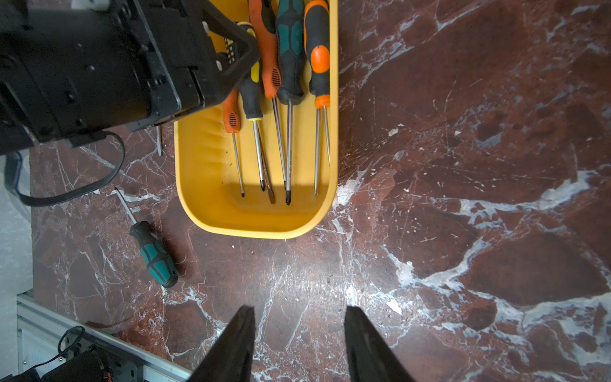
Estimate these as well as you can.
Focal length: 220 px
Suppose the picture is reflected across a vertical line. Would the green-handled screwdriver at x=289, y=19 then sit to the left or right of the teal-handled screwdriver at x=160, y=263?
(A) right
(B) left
B
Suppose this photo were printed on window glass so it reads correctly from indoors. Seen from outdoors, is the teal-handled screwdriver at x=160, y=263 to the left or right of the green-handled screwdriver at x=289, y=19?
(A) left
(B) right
B
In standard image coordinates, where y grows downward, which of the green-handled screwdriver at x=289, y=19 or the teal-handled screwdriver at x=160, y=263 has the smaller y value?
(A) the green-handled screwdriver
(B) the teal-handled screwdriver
A
